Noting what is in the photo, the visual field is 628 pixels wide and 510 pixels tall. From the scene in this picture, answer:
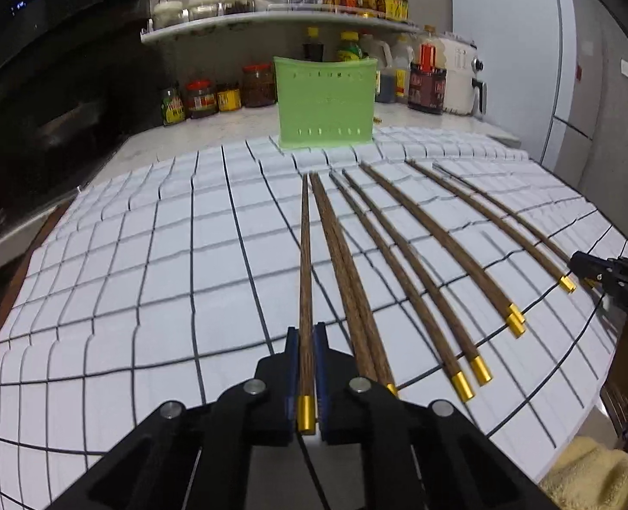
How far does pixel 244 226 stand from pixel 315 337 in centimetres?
13.2

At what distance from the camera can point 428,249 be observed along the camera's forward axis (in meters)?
0.19

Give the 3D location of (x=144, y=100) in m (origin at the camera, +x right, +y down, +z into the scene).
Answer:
(-0.490, -0.469, 0.569)

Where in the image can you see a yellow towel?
[594, 486]

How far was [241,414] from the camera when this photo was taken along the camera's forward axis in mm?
57

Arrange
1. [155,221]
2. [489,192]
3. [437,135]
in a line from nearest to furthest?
1. [155,221]
2. [489,192]
3. [437,135]

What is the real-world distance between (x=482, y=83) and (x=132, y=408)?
1.07m

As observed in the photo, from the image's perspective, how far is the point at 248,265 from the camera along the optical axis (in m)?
0.18

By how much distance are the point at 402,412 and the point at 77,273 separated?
264 millimetres

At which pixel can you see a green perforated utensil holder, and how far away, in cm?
(325, 103), 31.8 cm

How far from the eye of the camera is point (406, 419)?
5.5 cm

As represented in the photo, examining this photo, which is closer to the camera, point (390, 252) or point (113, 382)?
point (113, 382)

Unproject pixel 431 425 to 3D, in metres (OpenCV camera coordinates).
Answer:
(0.031, 0.043, 0.053)

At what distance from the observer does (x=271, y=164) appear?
0.29 m

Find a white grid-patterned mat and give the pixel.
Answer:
(131,261)

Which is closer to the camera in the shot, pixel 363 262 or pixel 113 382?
pixel 113 382

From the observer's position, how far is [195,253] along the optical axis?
18.6 centimetres

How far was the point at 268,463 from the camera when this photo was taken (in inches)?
3.35

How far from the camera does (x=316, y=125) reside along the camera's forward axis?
34.0 cm

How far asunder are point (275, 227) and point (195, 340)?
112 millimetres
